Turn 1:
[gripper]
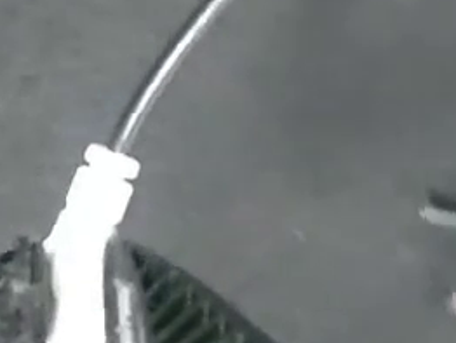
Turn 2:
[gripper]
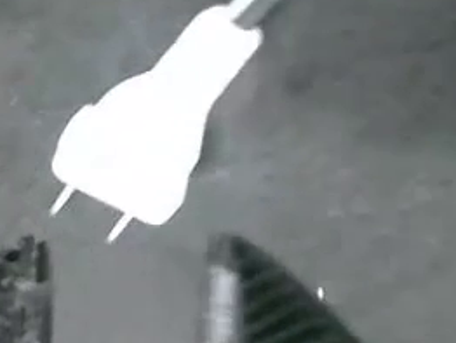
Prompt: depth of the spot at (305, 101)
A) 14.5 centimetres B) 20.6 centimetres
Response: A)

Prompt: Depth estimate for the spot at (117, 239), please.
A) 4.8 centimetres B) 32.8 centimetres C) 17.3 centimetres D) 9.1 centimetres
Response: C)

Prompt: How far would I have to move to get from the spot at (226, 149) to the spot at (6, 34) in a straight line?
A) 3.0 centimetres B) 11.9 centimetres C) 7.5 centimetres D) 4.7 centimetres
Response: D)

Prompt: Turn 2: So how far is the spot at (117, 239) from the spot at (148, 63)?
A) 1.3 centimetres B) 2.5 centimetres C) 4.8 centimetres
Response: C)

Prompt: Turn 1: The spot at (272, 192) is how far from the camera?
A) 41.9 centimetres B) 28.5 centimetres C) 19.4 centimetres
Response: C)

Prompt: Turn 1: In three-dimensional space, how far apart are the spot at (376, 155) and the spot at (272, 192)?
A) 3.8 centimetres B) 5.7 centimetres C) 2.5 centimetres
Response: C)

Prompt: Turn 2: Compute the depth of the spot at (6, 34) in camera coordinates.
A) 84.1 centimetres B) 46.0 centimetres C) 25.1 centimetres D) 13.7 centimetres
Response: D)

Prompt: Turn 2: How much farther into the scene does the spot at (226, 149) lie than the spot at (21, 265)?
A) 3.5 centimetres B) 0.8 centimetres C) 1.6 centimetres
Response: A)

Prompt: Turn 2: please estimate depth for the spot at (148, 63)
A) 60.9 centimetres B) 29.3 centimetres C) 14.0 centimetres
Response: C)

